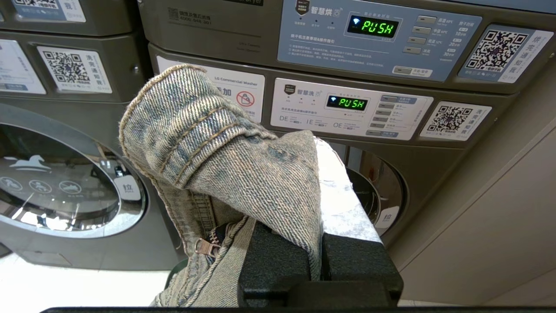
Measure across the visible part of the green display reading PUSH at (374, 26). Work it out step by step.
Actual size ≈ 7.0 cm
Edges: (349, 23), (396, 30)
Size in the image = √((396 - 349)² + (30 - 23)²) = 48 px
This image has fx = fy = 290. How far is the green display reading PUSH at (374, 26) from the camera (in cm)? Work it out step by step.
Distance from the camera = focal length × actual size / size in the image = 290 × 7.0 / 48 = 42.3 cm
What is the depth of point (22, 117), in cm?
58.9
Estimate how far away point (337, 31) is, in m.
0.418
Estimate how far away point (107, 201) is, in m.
0.804
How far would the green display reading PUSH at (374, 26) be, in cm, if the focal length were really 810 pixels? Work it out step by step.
Distance from the camera = focal length × actual size / size in the image = 810 × 7.0 / 48 = 118.1 cm
